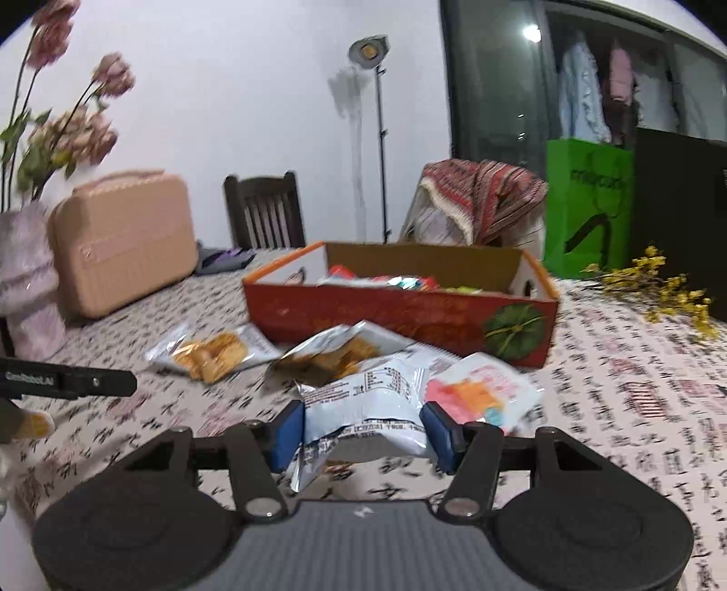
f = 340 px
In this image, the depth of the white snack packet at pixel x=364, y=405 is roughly 12.5cm.
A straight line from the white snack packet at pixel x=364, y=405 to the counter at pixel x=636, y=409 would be 26.1cm long.
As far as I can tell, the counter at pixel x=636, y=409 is 22.0cm from the camera.
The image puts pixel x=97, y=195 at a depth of 41.3cm.
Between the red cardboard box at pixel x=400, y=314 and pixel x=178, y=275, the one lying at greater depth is pixel x=178, y=275.
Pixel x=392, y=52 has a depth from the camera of 147.4cm.
